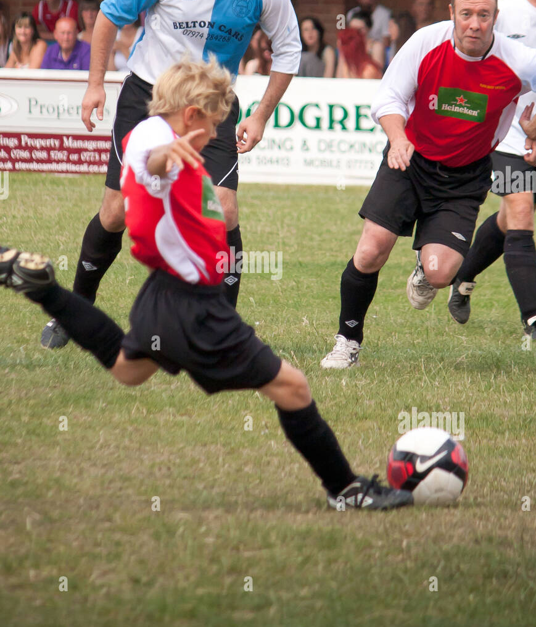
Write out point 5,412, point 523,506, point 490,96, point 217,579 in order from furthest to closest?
point 490,96 > point 5,412 > point 523,506 > point 217,579

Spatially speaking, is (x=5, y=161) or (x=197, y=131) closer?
(x=197, y=131)

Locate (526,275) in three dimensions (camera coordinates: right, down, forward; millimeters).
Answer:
(1583, -231, 6943)

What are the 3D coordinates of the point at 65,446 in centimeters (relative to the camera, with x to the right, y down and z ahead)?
(-79, 52, 437)

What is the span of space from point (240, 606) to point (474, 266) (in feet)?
15.1

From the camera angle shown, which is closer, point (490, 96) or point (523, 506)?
point (523, 506)

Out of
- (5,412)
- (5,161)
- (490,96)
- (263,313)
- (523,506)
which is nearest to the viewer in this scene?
(523,506)

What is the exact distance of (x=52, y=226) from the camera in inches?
377

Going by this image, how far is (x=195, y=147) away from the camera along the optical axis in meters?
3.76

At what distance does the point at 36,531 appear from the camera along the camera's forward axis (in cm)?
351

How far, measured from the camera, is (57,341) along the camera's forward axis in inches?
234

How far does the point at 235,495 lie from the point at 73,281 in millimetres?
3238

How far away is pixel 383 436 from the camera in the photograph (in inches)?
185

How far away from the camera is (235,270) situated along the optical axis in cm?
580

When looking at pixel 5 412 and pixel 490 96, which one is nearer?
pixel 5 412

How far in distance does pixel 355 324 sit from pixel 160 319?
235cm

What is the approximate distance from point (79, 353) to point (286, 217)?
5409mm

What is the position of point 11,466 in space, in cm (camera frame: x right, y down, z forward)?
(-94, 56, 412)

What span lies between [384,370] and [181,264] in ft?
7.56

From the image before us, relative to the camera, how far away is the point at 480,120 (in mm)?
5724

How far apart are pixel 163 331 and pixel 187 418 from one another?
119 centimetres

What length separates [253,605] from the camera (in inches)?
122

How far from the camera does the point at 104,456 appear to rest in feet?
14.1
